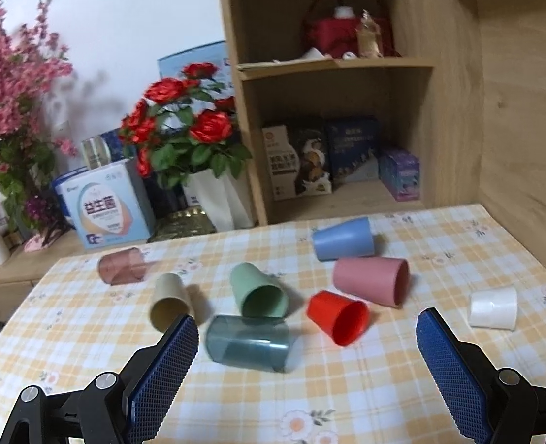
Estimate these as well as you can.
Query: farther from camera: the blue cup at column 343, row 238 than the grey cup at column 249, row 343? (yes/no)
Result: Yes.
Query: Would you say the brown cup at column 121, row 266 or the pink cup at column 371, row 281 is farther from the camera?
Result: The brown cup.
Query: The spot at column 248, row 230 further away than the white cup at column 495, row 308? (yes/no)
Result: Yes.
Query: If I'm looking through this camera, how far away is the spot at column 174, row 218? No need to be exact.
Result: 943 mm.
